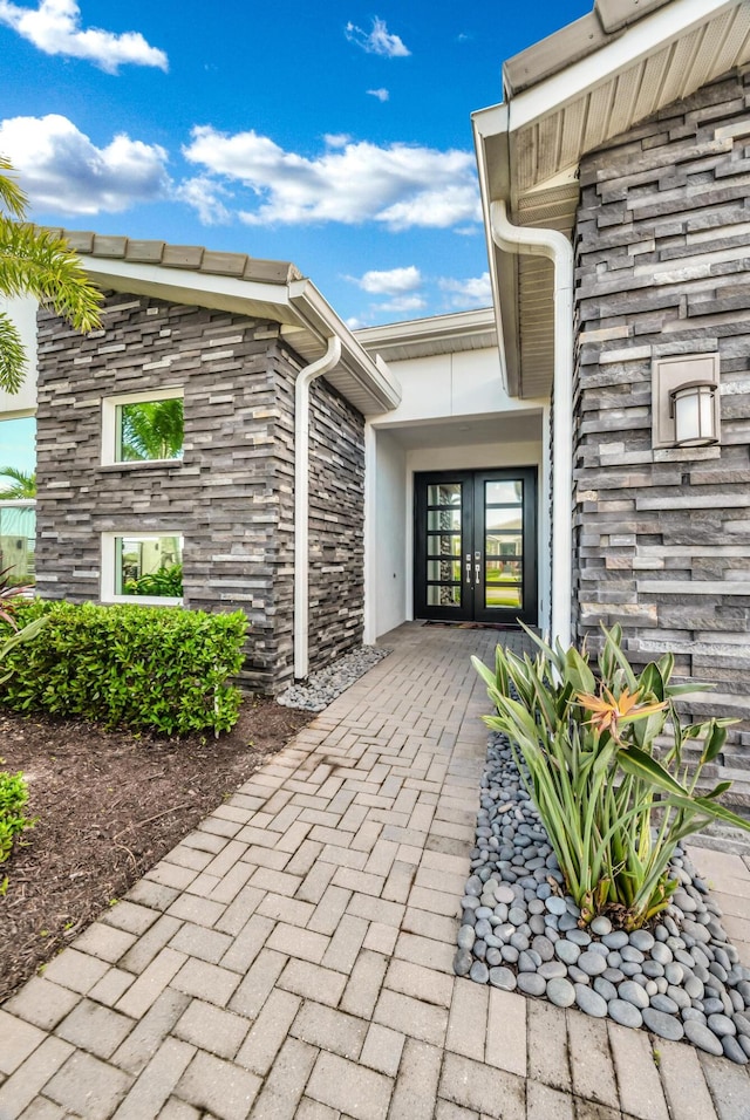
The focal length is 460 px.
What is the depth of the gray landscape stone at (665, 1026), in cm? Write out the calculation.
Opposite edges: (643, 1017), (684, 1033)
Physical size ≈ 11.9 cm
Size in the image = √((684 − 643)² + (1033 − 1017)²) = 44 px
Depth = focal length × physical size / size in the image = 460 × 11.9 / 44 = 124.4 cm
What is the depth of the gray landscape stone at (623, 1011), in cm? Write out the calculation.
Opposite edges: (607, 1008), (642, 1020)
Physical size ≈ 10.3 cm
Size in the image = √((642 − 607)² + (1020 − 1008)²) = 37 px
Depth = focal length × physical size / size in the image = 460 × 10.3 / 37 = 128.1 cm
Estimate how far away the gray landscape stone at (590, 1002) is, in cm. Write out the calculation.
Opposite edges: (574, 989), (607, 1013)
Physical size ≈ 11.4 cm
Size in the image = √((607 − 574)² + (1013 − 989)²) = 41 px
Depth = focal length × physical size / size in the image = 460 × 11.4 / 41 = 127.9 cm
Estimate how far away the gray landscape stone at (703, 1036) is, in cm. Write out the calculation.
Opposite edges: (686, 1021), (720, 1056)
Physical size ≈ 12.8 cm
Size in the image = √((720 − 686)² + (1056 − 1021)²) = 49 px
Depth = focal length × physical size / size in the image = 460 × 12.8 / 49 = 120.2 cm
